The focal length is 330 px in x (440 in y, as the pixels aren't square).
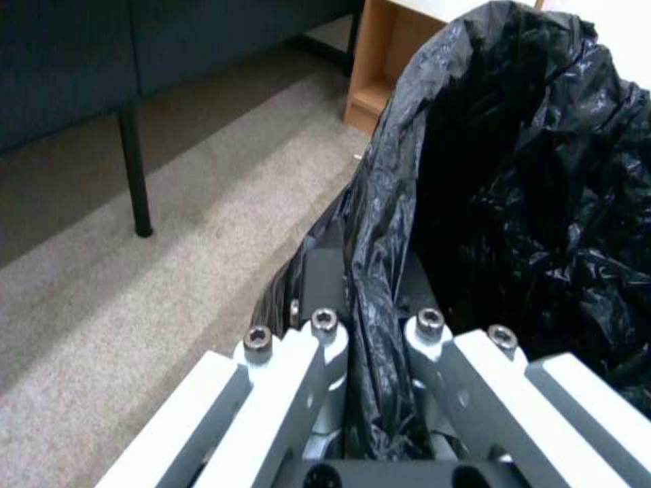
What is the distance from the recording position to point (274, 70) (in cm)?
116.4

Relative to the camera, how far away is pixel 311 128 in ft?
3.087

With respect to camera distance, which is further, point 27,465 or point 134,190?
point 134,190

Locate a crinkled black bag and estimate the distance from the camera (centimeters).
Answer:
(529, 169), 18.6 centimeters

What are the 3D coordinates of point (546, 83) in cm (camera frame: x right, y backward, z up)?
(11.3, -16.9, 6.2)

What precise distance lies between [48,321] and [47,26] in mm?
277

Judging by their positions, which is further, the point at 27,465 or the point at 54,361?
the point at 54,361

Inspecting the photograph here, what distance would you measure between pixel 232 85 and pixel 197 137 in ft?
0.933

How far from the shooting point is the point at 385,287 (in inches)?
3.97

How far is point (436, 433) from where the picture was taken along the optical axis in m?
0.091

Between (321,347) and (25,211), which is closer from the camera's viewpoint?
(321,347)

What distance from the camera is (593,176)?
7.19 inches

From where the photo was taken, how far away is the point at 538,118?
0.175m

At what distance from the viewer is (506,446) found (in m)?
0.065

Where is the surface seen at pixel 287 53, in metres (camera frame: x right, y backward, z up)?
(-0.152, -1.299, 0.558)

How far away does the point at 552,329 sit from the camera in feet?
0.663

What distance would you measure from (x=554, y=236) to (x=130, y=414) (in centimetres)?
43.1

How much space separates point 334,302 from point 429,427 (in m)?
0.037
